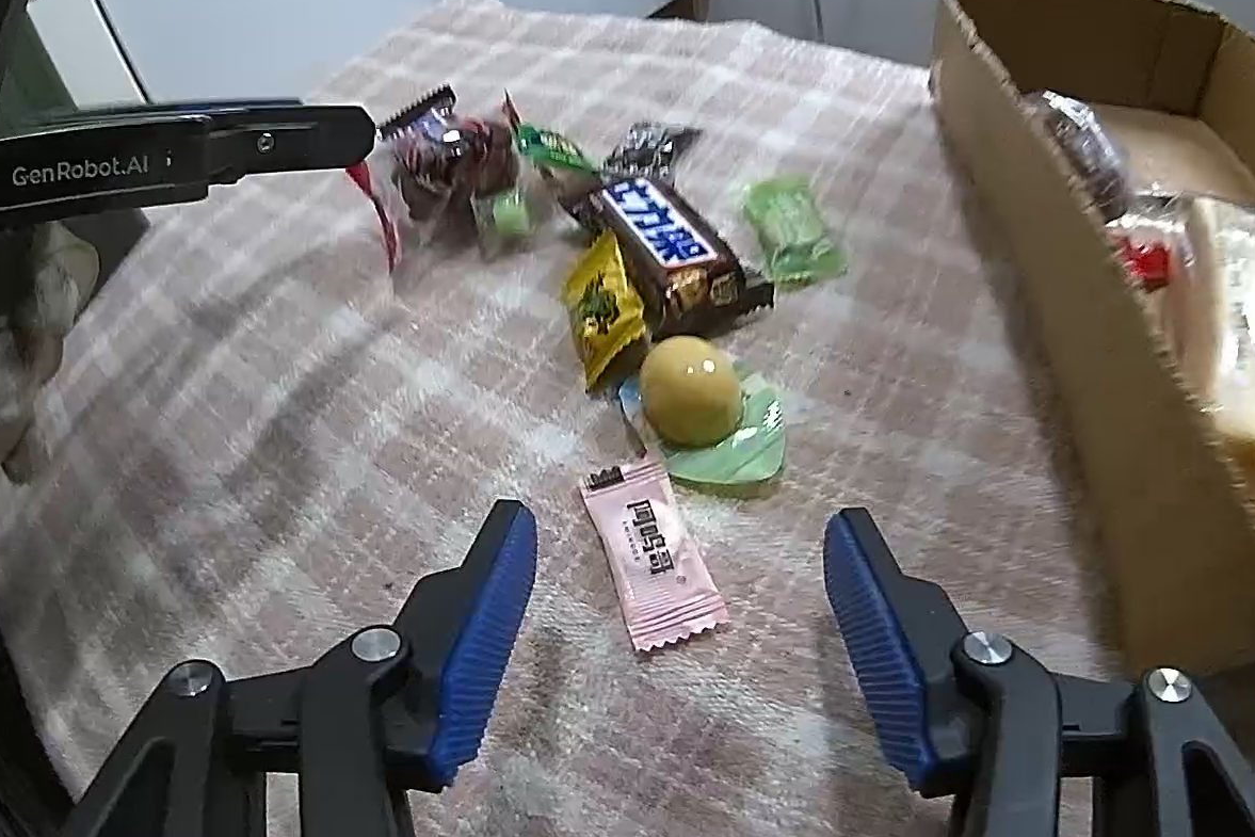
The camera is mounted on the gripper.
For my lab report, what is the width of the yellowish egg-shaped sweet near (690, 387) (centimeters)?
roughly 2.6 cm

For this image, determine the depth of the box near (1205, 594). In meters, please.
I'd estimate 0.085 m.

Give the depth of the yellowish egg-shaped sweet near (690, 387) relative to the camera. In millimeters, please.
That's 164 mm.

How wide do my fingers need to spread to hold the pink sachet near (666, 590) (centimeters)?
The pink sachet near (666, 590): about 2.0 cm.

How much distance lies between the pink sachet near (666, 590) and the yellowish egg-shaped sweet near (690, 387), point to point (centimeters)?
roughly 5.0 cm

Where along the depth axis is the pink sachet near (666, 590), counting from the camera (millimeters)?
141 mm.

